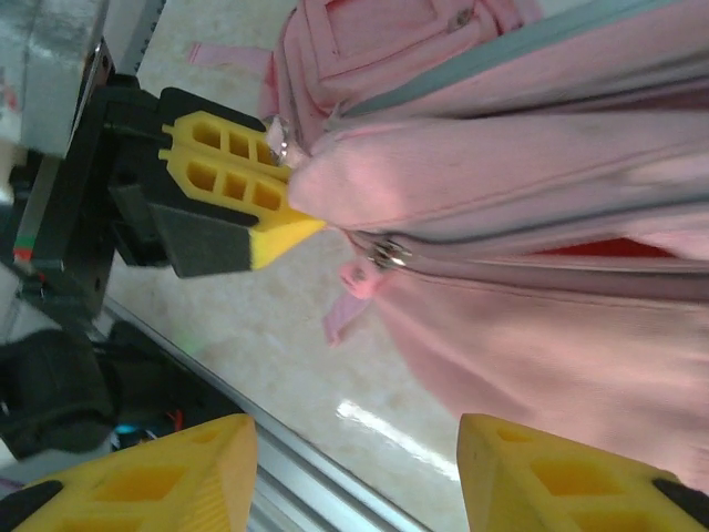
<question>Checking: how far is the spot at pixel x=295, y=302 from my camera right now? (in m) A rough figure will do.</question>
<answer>~0.38 m</answer>
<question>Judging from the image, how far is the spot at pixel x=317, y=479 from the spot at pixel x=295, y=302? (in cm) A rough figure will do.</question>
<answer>~14 cm</answer>
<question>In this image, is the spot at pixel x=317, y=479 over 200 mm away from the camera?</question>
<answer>Yes</answer>
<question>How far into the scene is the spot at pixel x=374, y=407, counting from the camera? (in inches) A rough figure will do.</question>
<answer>~13 in</answer>
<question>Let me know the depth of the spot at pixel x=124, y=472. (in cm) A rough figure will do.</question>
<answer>~7 cm</answer>
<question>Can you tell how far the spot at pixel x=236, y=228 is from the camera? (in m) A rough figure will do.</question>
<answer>~0.15 m</answer>
